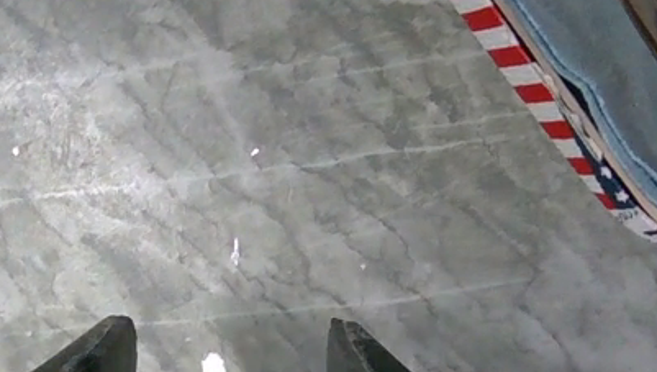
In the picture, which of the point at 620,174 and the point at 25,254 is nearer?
the point at 620,174

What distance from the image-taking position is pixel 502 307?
0.17 meters

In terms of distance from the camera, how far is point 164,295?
0.18 meters

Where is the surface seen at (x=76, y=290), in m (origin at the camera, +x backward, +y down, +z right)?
(-0.179, 0.027, -0.066)

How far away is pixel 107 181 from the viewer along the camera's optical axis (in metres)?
0.18

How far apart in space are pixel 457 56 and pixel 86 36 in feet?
0.30

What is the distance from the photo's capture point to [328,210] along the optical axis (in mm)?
170

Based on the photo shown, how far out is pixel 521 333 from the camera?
165mm

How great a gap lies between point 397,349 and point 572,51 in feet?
0.25

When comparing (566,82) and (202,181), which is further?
(202,181)

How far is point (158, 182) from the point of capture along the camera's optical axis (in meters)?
0.17

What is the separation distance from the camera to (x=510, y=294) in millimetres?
165

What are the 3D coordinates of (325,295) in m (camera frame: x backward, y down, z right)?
(-0.170, 0.027, -0.001)

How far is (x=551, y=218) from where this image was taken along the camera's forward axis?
6.43 inches

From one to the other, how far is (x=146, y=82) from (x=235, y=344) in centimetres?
6.8

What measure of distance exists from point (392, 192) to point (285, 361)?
49 millimetres

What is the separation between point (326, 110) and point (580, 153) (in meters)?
0.06

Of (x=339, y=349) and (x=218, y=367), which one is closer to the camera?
(x=339, y=349)

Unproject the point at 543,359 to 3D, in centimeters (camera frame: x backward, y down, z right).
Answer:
(-16.4, 4.0, 4.8)

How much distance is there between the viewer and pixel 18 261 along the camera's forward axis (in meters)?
0.18

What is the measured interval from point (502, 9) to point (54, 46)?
0.11m
